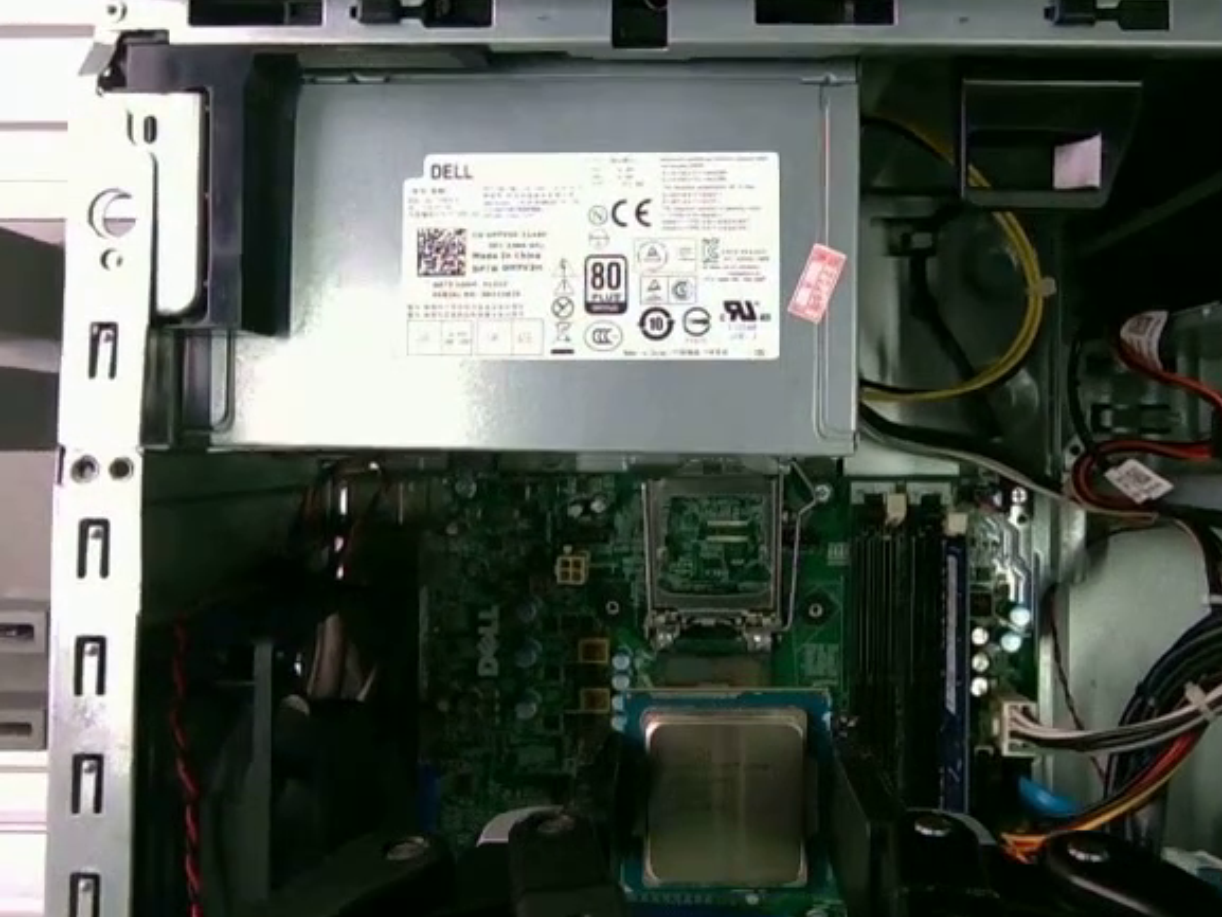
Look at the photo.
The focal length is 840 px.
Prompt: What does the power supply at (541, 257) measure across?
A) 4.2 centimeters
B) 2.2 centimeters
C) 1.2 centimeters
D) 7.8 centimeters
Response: D)

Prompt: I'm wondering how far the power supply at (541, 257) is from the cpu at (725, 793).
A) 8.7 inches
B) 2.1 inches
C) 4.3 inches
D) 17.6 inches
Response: C)

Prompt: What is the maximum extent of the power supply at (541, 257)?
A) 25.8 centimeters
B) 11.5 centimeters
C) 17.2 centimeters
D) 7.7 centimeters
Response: B)

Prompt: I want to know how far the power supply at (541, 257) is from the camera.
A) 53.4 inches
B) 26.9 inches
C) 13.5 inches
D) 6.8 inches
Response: D)

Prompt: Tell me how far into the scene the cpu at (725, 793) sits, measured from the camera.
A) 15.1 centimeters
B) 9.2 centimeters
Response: A)

